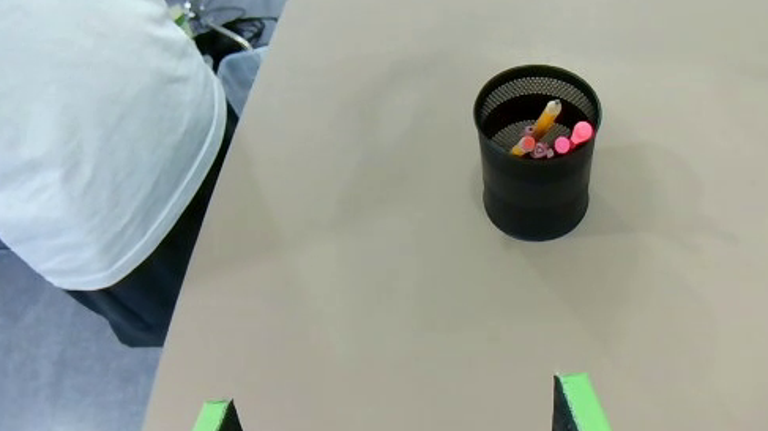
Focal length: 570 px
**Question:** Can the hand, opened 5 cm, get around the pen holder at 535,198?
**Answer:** no

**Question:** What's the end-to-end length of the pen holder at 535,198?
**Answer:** 12.5 cm

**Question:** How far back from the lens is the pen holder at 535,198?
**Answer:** 37.0 cm

